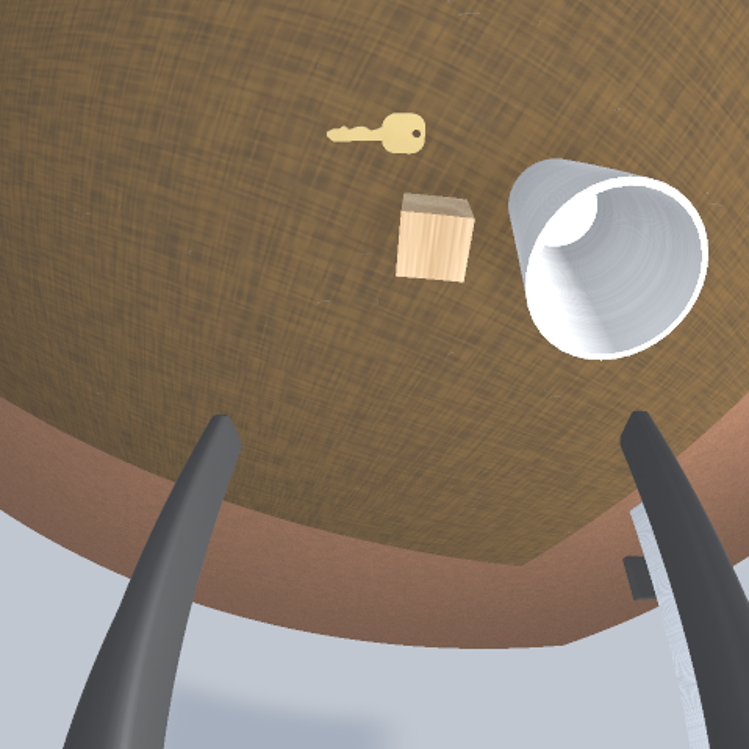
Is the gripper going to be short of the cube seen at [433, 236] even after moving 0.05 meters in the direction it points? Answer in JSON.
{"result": true}
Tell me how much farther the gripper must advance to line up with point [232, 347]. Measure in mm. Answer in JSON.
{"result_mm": 129}
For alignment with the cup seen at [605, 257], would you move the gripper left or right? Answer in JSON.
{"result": "right"}
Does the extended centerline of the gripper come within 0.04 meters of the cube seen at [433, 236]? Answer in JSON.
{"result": true}
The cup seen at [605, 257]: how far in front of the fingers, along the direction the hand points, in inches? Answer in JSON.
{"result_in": 4.0}
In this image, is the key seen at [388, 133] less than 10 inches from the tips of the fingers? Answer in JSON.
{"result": true}
